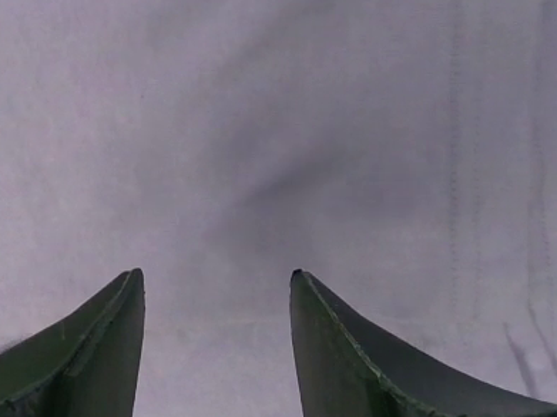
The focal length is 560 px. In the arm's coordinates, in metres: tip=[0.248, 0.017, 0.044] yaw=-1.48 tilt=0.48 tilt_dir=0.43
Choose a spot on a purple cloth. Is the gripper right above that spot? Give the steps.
Purple cloth: pixel (309, 66)
Going straight down, the gripper lands at: (237, 221)
Error right in the image ≈ 0.021 m
Error up in the image ≈ 0.050 m
Image right, in the arm's axes = (cos(yaw), sin(yaw)) = (cos(-1.48), sin(-1.48)) = (0.091, -0.996)
Image up, in the arm's axes = (-sin(yaw), cos(yaw)) = (0.996, 0.091)
Move = error right × image right + error up × image up = 0.021 × (0.091, -0.996) + 0.050 × (0.996, 0.091) = (0.052, -0.016) m
New position = tip + move = (0.248, 0.017) + (0.052, -0.016) = (0.300, 0.001) m
Length of the move = √(0.052² + (-0.016)²) = 0.054 m
Lined up (within 0.02 m)? 0.054 ≥ 0.02, so no
